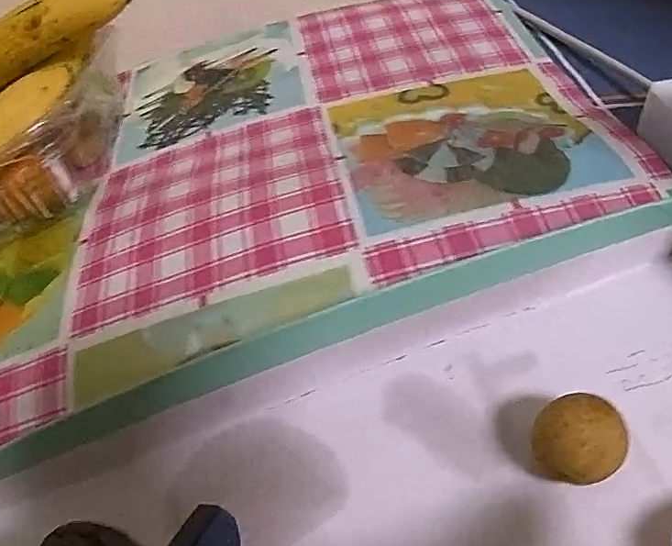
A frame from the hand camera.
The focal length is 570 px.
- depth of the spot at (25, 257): 10 inches
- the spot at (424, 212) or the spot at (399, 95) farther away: the spot at (399, 95)
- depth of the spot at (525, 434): 6 inches
